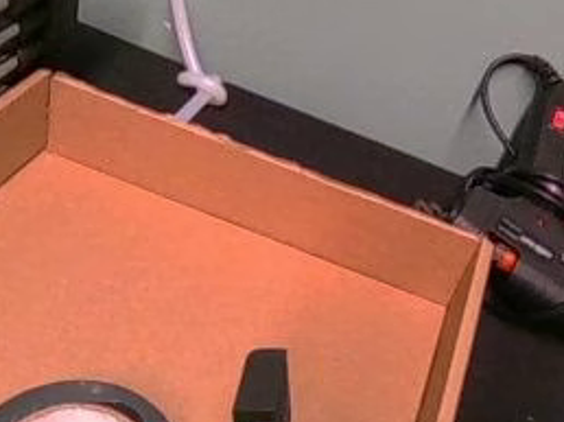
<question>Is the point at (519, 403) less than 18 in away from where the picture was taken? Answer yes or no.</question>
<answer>Yes.</answer>
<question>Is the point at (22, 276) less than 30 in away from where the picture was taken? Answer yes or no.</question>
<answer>Yes.</answer>
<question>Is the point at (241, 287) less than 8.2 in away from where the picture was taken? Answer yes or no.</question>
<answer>No.</answer>
